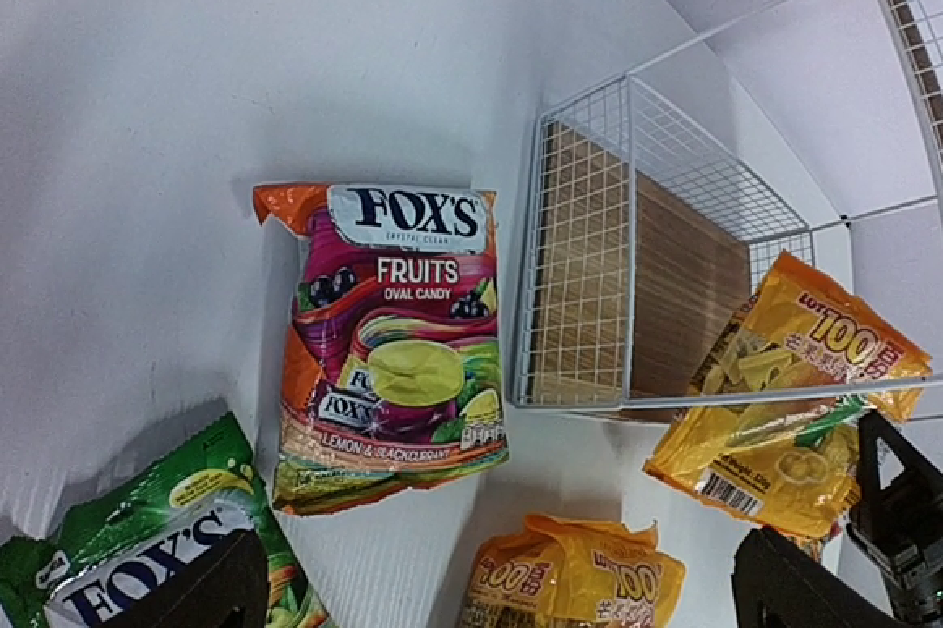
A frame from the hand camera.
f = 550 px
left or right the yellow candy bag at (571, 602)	right
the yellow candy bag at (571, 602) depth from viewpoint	9.4 inches
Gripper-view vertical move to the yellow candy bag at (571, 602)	down
